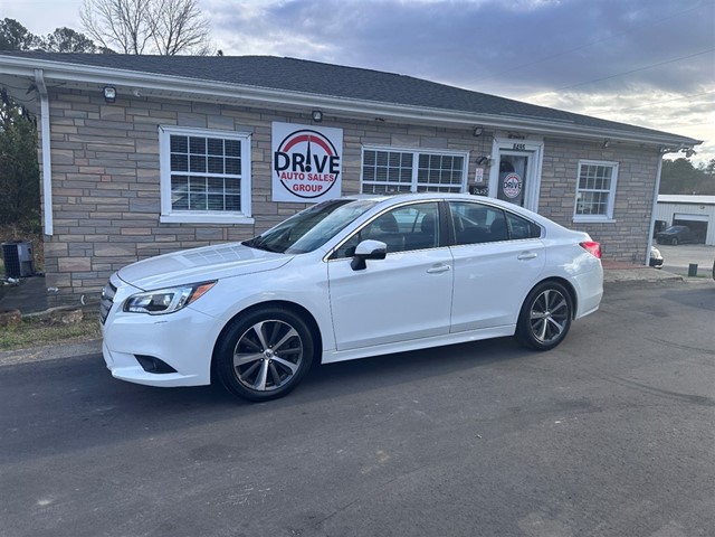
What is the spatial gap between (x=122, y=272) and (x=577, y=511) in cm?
392

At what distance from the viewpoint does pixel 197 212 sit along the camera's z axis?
8.09 metres

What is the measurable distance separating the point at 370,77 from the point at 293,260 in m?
8.35

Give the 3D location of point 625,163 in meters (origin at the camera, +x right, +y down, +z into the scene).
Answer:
(6.23, -2.43, 11.87)

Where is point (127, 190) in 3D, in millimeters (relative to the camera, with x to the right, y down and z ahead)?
(-3385, -1145, 7516)

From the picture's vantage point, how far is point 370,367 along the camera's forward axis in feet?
16.2

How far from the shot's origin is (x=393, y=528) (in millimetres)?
2568

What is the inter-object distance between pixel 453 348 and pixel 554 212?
685 cm

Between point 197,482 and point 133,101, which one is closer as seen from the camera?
point 197,482

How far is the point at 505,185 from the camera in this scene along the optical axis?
1062cm

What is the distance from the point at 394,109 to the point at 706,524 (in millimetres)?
7296

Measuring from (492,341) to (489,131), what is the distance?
5612mm

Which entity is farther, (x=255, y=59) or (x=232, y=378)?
(x=255, y=59)

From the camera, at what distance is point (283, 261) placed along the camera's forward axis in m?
4.17

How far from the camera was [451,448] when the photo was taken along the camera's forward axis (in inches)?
133

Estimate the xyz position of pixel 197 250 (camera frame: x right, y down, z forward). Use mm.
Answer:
(-1583, -182, 5035)

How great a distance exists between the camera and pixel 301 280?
13.4ft

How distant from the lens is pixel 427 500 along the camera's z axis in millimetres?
2805

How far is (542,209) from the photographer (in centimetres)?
1099

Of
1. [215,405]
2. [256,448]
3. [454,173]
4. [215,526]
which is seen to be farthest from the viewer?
[454,173]

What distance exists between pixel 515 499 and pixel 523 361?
246 cm

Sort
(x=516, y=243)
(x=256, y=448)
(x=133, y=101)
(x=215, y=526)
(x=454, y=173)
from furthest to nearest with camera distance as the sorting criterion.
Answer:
1. (x=454, y=173)
2. (x=133, y=101)
3. (x=516, y=243)
4. (x=256, y=448)
5. (x=215, y=526)

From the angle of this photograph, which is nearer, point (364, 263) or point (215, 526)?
point (215, 526)
